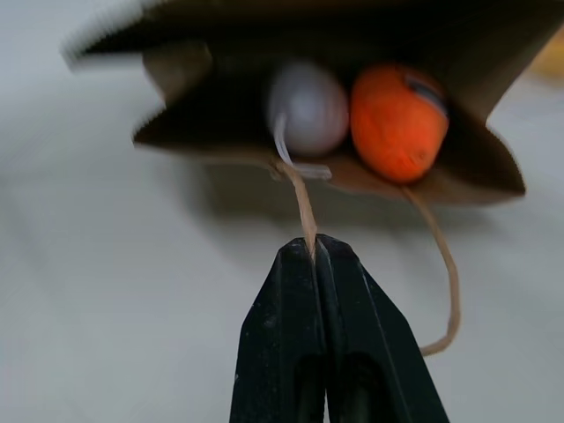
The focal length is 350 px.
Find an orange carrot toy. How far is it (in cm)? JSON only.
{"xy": [398, 109], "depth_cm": 17.3}
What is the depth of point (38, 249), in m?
0.19
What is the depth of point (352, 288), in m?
0.07
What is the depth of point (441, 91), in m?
0.18
